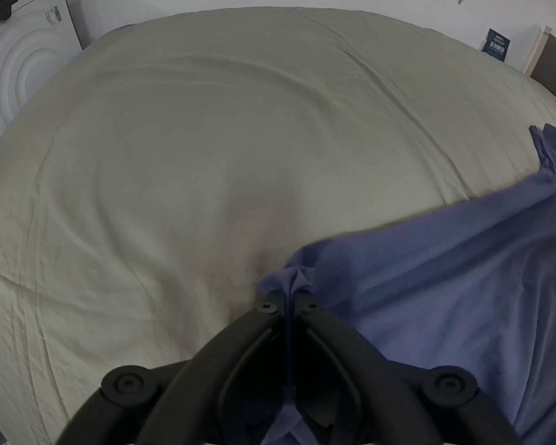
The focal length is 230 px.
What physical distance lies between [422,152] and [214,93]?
0.696 ft

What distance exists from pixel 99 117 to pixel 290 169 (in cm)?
24.6

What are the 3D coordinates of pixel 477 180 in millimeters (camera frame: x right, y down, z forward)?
(187, -33, 154)

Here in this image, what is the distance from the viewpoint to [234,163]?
161 millimetres

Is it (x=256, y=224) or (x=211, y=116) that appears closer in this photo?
(x=256, y=224)

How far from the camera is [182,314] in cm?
11.6

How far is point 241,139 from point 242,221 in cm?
7.3

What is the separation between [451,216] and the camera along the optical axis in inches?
5.29

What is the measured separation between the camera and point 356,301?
11.7 cm

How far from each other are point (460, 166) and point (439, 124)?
0.199ft

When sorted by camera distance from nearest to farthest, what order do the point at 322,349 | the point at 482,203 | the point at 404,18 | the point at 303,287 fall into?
the point at 322,349 < the point at 303,287 < the point at 482,203 < the point at 404,18

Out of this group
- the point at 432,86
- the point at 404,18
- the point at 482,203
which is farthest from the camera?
the point at 404,18

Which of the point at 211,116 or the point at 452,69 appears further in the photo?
the point at 452,69

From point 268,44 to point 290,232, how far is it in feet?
1.011

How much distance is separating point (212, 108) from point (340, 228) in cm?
16.1

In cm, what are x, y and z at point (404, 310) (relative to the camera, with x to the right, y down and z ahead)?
(7.2, 5.3, 11.2)

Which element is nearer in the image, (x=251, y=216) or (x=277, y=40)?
(x=251, y=216)

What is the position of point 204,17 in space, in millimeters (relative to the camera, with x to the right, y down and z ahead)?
(-211, -541, 414)

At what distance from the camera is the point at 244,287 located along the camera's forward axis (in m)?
0.123

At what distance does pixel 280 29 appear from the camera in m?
0.320

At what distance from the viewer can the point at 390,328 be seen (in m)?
0.108

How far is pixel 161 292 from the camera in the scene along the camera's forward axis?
0.120 meters

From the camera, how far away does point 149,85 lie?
0.222m
